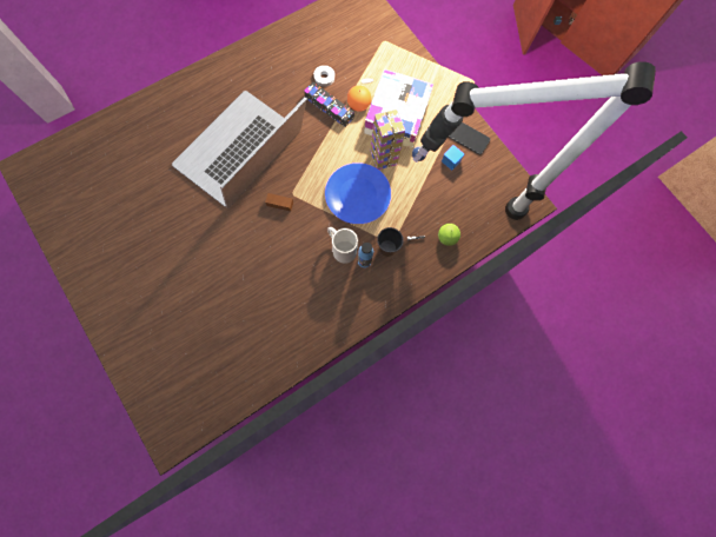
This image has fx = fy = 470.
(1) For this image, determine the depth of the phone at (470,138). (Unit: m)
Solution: 1.57
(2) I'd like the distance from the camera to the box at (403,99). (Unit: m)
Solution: 1.51
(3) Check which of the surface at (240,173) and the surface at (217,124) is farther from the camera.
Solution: surface at (217,124)
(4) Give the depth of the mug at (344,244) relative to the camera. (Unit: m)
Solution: 1.46
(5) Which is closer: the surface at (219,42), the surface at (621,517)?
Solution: surface at (621,517)
